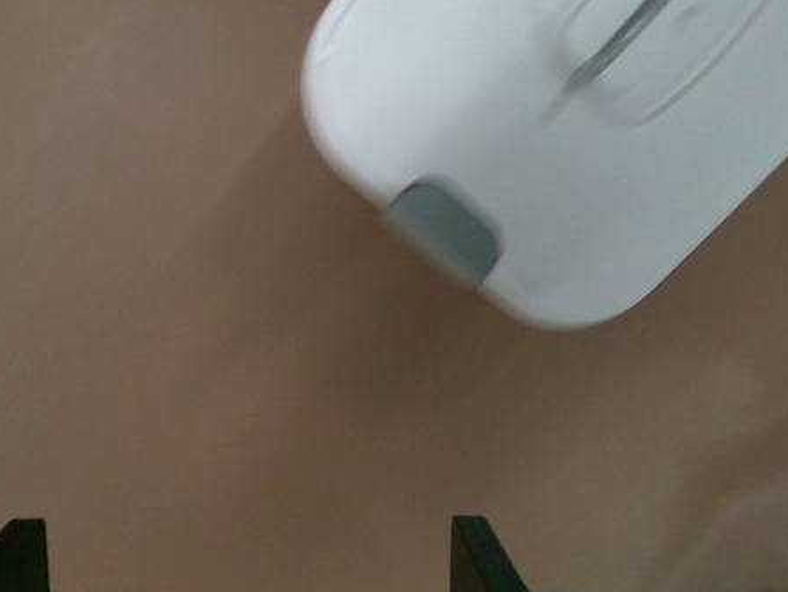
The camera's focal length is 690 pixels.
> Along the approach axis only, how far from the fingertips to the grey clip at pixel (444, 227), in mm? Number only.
194
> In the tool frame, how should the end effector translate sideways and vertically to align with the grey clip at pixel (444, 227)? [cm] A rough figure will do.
right by 9, up by 7
